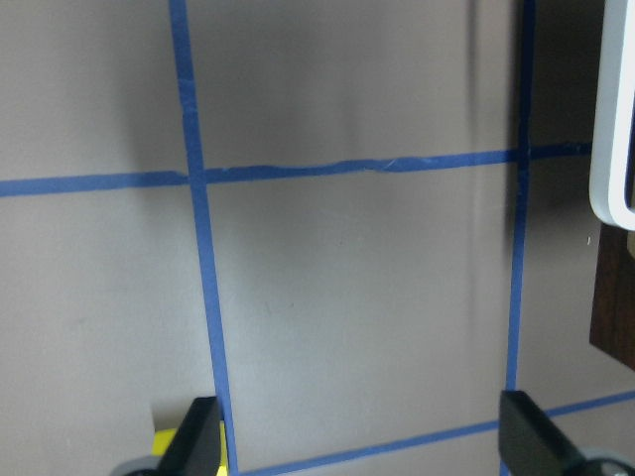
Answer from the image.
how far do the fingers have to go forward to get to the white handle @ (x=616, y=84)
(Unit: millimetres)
Still 42 mm.
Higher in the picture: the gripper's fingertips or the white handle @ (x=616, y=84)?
In the picture, the white handle @ (x=616, y=84) appears higher than the gripper's fingertips.
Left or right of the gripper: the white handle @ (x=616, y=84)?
The answer is right.
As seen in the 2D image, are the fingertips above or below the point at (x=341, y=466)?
The fingertips appear above the point at (x=341, y=466) in the 2D image.
